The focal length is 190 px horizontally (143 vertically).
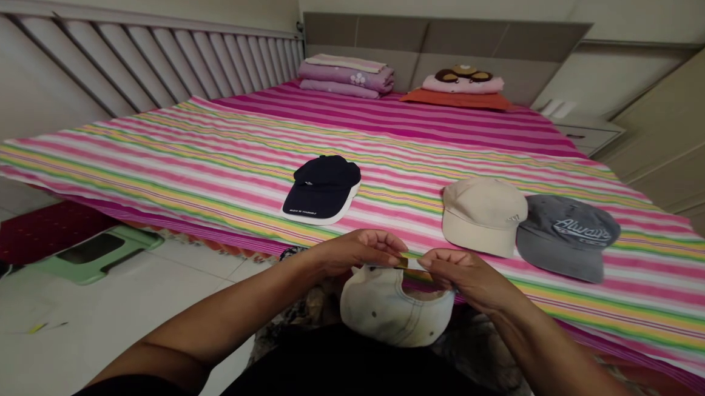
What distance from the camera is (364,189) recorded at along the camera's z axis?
0.55 meters

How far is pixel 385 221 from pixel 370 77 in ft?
4.94

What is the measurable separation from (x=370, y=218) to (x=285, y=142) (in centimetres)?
56.2

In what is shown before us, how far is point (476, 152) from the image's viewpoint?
777mm

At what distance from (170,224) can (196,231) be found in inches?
3.79

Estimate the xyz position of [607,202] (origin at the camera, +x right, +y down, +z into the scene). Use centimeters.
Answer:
(76.0, 1.6, 55.6)

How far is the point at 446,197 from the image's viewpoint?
504mm

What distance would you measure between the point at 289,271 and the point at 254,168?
522 millimetres

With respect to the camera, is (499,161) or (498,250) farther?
(499,161)

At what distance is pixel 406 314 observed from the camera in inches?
8.10

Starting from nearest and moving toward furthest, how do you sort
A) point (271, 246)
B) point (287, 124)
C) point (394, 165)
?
point (271, 246), point (394, 165), point (287, 124)

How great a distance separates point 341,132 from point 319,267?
831 millimetres

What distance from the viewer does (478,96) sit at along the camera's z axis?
1304mm

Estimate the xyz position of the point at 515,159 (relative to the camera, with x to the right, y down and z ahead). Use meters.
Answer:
(0.637, -0.201, 0.746)

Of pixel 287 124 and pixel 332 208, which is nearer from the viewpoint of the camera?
pixel 332 208

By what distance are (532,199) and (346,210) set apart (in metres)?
0.46

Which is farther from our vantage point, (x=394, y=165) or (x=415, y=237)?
(x=394, y=165)

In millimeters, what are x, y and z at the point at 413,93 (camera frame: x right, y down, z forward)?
(424, -959, 1369)

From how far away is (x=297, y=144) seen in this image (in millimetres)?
764

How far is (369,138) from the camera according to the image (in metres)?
0.85

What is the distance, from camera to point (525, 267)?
1.252 feet

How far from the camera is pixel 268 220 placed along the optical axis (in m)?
0.46

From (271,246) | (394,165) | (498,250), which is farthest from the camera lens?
(394,165)
